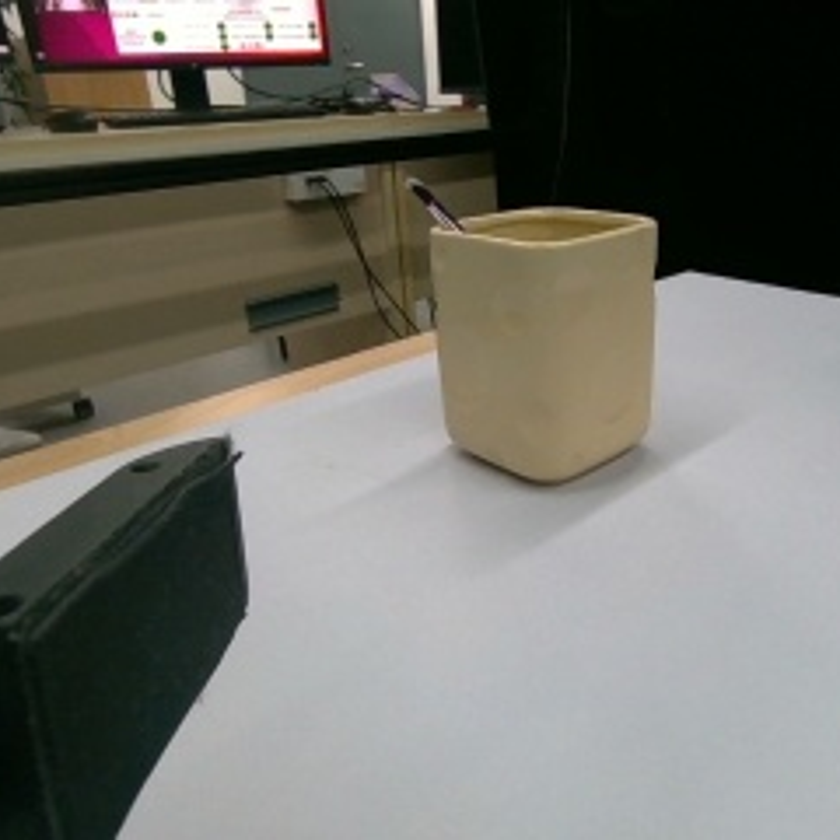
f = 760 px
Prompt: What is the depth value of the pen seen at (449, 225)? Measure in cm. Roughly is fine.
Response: I'd say 33 cm.

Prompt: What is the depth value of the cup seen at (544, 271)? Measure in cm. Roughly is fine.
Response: I'd say 30 cm.

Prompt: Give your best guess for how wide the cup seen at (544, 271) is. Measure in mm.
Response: 97 mm or so.

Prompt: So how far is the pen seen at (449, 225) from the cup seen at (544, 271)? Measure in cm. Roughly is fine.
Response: My estimate is 6 cm.

